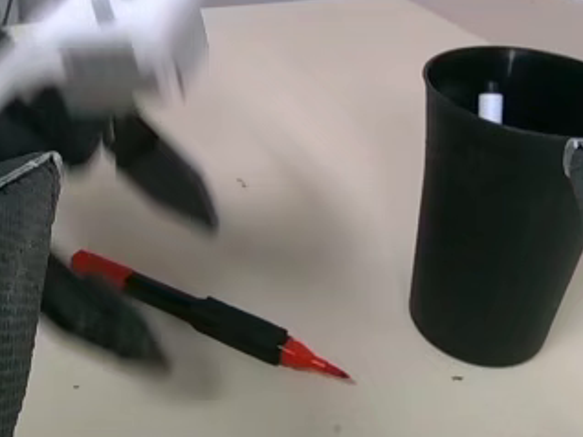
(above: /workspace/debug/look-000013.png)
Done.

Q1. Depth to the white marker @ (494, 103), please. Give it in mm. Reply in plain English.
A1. 310 millimeters or so.

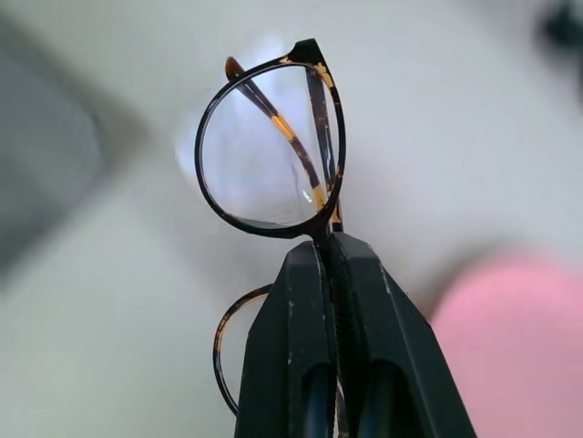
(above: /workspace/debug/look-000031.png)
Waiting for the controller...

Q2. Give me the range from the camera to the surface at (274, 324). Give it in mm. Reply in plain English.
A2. Maybe 67 millimeters.

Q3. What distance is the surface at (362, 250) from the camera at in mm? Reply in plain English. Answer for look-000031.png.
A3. 81 millimeters from the camera.

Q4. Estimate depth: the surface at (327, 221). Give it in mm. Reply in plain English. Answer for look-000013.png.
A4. Roughly 391 millimeters.

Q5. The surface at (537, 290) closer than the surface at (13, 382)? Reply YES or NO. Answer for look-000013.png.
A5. NO

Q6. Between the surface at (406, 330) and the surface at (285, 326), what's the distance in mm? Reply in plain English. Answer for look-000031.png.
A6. It comes to 22 millimeters.

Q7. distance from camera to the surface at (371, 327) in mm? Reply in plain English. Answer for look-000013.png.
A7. 329 millimeters or so.

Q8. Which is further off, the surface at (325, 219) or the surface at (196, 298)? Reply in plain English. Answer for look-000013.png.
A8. The more distant is the surface at (325, 219).

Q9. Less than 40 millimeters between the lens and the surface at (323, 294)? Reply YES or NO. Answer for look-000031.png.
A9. NO

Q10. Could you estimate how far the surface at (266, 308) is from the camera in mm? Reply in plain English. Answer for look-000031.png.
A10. 71 millimeters.

